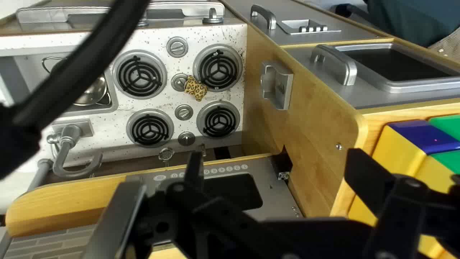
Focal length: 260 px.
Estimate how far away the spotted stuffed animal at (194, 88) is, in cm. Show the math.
Actual size ≈ 6.2 cm
Endpoints: (186, 82), (204, 95)
Size in pixels = sqrt((204 - 186)^2 + (95 - 82)^2) = 22 px
Distance = focal length * actual size / size in pixels = 260 * 6.2 / 22 = 73.3 cm
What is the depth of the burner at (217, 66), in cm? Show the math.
Actual size ≈ 12.8 cm
Endpoints: (201, 51), (235, 82)
Size in pixels = sqrt((235 - 201)^2 + (82 - 51)^2) = 46 px
Distance = focal length * actual size / size in pixels = 260 * 12.8 / 46 = 72.3 cm
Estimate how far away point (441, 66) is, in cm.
46.0
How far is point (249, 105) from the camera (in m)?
0.725
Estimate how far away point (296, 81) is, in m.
0.461
